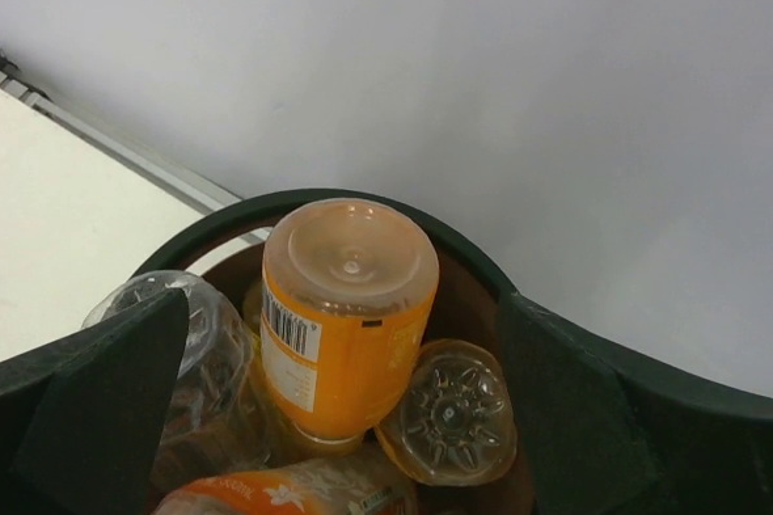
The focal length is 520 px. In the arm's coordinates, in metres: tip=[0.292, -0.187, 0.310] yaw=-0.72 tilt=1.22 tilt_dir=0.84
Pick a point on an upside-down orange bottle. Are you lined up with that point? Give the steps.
Upside-down orange bottle: pixel (347, 317)
Spot straight below the gripper: (340, 310)
Error right in the picture: about 0.002 m
Error up in the picture: about -0.002 m
Picture right, in the arm's axes = (cos(yaw), sin(yaw)) = (cos(-0.72), sin(-0.72)) = (0.752, -0.659)
Picture up, in the arm's axes = (-sin(yaw), cos(yaw)) = (0.659, 0.752)
Move = error right * picture right + error up * picture up = 0.002 * (0.752, -0.659) + (-0.002) * (0.659, 0.752) = (0.000, -0.003) m
Target = tip + move = (0.292, -0.187) + (0.000, -0.003) = (0.292, -0.190) m
Length of the move = sqrt(0.000^2 + (-0.003)^2) = 0.003 m
Lined up (within 0.02 m)? 0.003 < 0.02, so yes
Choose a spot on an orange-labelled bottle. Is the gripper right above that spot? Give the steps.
Orange-labelled bottle: pixel (295, 513)
Spot straight below the gripper: (340, 310)
Error right in the picture: about -0.014 m
Error up in the picture: about -0.061 m
Picture right, in the arm's axes = (cos(yaw), sin(yaw)) = (cos(-0.72), sin(-0.72)) = (0.752, -0.659)
Picture up, in the arm's axes = (-sin(yaw), cos(yaw)) = (0.659, 0.752)
Move = error right * picture right + error up * picture up = -0.014 * (0.752, -0.659) + (-0.061) * (0.659, 0.752) = (-0.051, -0.037) m
Target = tip + move = (0.292, -0.187) + (-0.051, -0.037) = (0.241, -0.224) m
Length of the move = sqrt((-0.051)^2 + (-0.037)^2) = 0.063 m
Lined up (within 0.02 m)? 0.063 >= 0.02, so no
